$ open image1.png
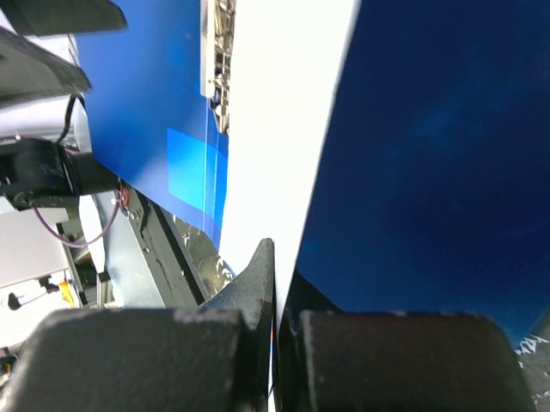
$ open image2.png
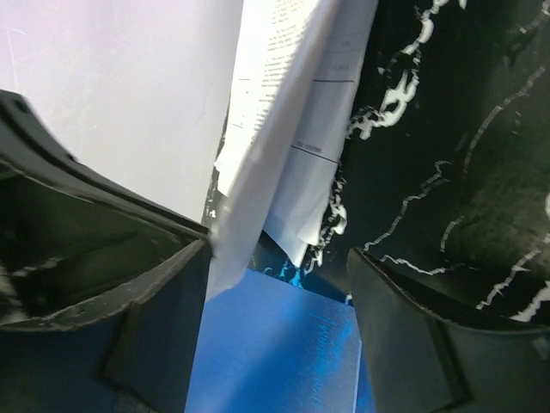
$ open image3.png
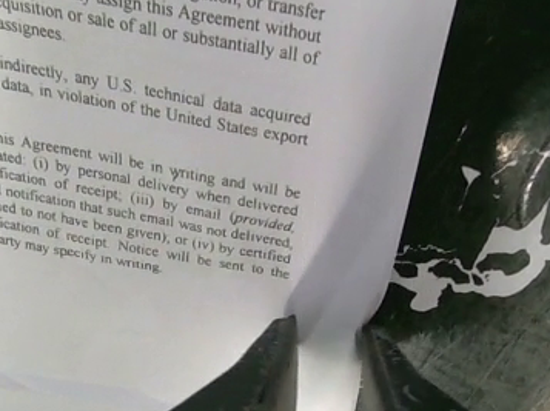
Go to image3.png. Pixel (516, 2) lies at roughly 11 cm from the camera.
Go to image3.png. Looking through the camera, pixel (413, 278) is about 14 cm away.
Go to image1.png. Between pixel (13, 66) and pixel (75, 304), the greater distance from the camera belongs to pixel (75, 304).
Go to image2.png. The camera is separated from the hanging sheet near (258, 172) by 15 cm.
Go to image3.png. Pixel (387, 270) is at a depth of 14 cm.
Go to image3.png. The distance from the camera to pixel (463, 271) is 14 cm.
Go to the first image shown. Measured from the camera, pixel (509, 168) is 12 cm away.
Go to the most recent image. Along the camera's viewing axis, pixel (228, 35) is 13 cm out.
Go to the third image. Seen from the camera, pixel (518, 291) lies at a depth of 13 cm.
